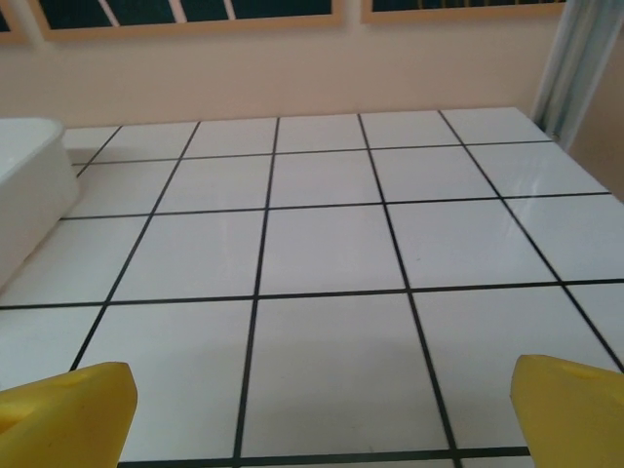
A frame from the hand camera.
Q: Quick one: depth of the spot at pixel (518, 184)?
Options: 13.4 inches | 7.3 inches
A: 13.4 inches
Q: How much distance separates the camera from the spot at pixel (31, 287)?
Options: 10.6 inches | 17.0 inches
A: 10.6 inches
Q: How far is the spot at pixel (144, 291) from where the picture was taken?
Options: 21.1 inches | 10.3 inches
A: 10.3 inches
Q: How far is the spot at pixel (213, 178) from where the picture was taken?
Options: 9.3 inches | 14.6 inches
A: 14.6 inches
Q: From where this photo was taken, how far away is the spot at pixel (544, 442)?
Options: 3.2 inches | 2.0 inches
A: 3.2 inches
